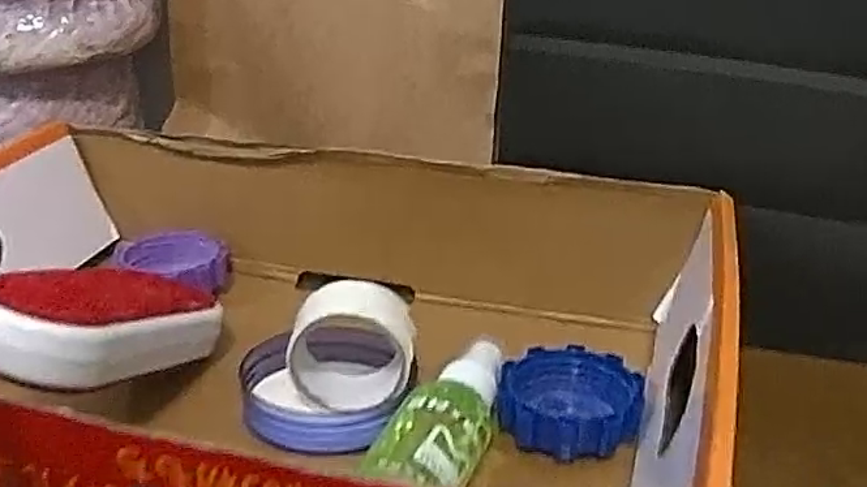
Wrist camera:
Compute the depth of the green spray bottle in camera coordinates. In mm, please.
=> 299
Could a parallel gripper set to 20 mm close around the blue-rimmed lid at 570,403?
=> no
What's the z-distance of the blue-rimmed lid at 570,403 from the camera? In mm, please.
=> 338
